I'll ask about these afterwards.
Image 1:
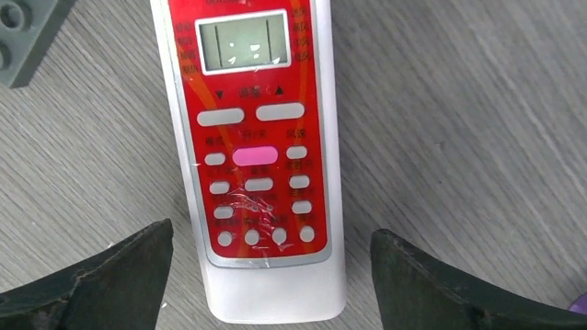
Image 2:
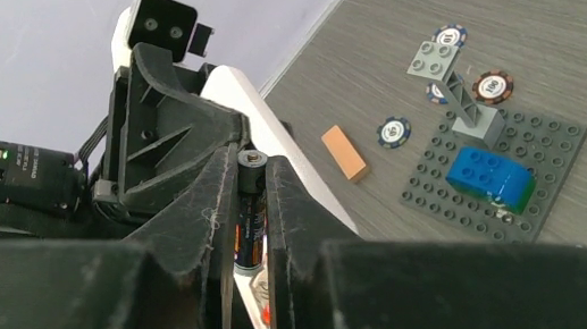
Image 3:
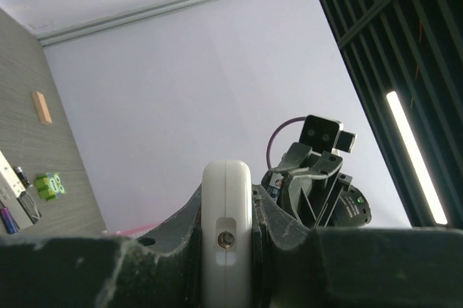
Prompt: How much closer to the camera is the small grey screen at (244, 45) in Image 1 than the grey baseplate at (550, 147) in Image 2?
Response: 31.2 cm

